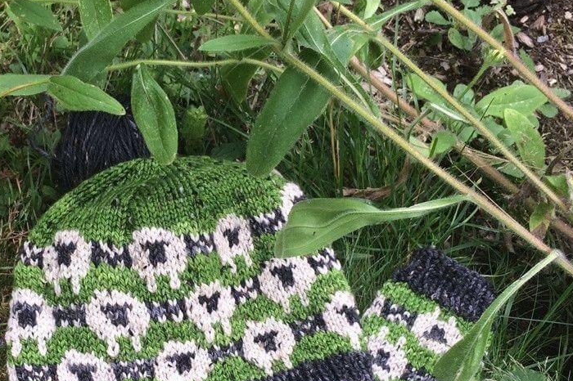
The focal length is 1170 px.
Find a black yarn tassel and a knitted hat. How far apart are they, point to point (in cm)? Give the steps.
Black yarn tassel: pixel (95, 145), depth ~ 77.1 cm
Knitted hat: pixel (169, 313), depth ~ 77.1 cm
Difference across the image ~ 12.1 cm
Depth difference = 77.1 - 77.1 = 0.0 cm
Total distance = sqrt(difference across the image**2 + depth difference**2) = sqrt(12.1**2 + 0.0**2) = 12.1 cm
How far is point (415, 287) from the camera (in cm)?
78.1
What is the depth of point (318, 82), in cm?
65.0
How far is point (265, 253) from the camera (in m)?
0.772
